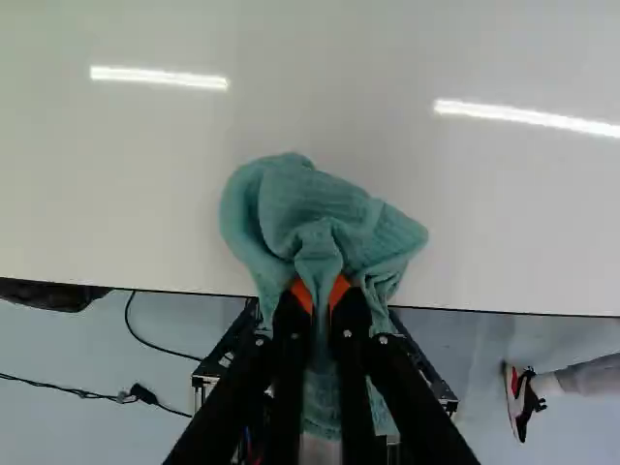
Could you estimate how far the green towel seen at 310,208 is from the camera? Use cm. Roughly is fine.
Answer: 18
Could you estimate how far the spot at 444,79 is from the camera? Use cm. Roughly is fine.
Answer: 19
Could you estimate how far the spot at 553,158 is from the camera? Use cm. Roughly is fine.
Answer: 20
